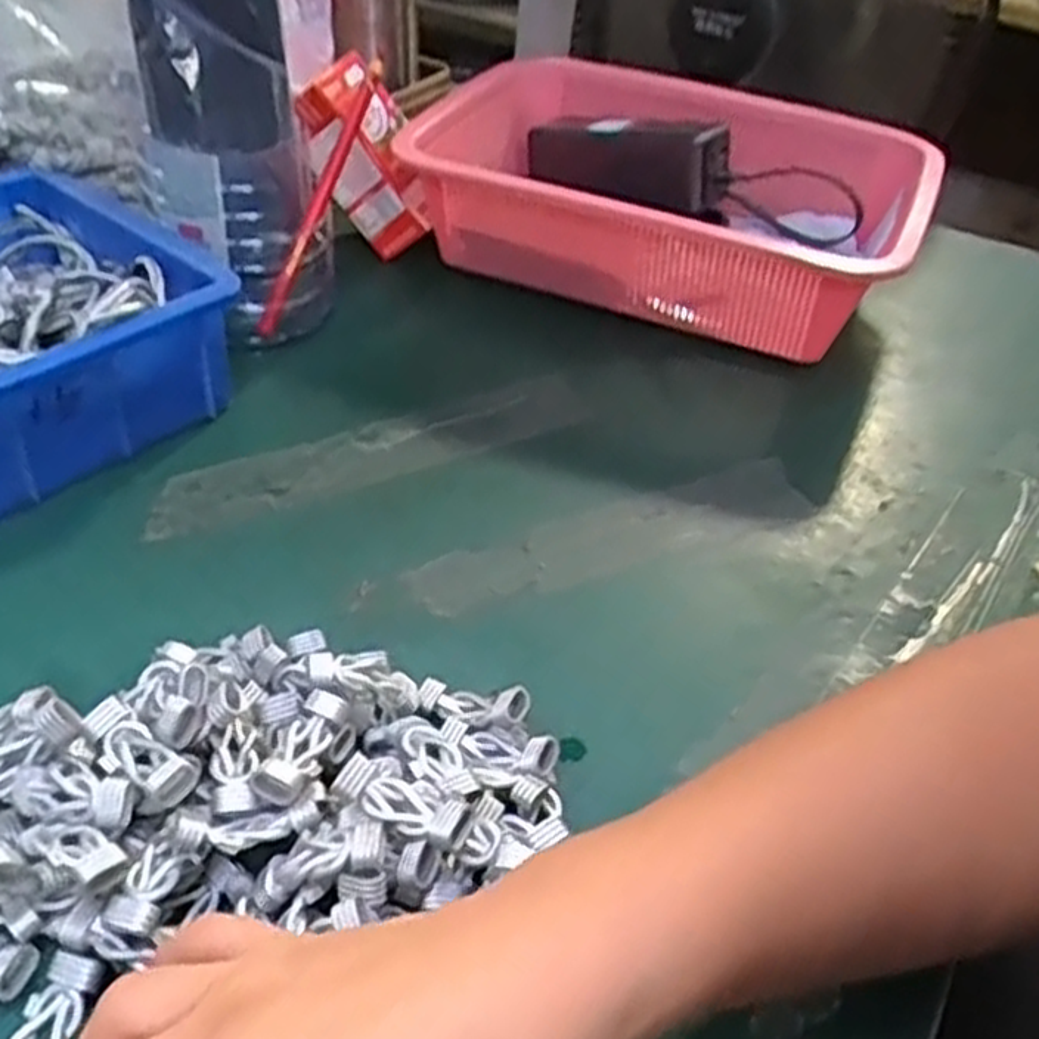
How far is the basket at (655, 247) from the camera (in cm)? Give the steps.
Endpoints: (404, 127), (910, 268)
Physical size ≈ 33.2 cm
Size in pixels = sqrt((910 - 404)^2 + (268 - 127)^2) = 525 px
Focal length ≈ 1050 px
Distance from the camera = focal length * physical size / size in pixels = 1050 * 33.2 / 525 = 66.4 cm
